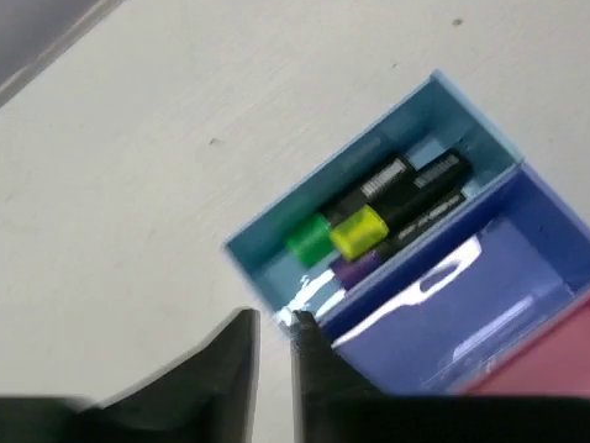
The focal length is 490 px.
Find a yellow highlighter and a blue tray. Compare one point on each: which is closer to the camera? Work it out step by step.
Yellow highlighter: at (357, 228), depth: about 32.0 cm
Blue tray: at (548, 231), depth: about 28.5 cm
Comparison: 28.5 < 32.0
Closer to the camera: blue tray
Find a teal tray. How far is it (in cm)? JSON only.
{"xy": [277, 219], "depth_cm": 31.0}
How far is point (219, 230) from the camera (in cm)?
37.5
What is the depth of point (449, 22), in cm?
35.6
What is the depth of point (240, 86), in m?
0.388
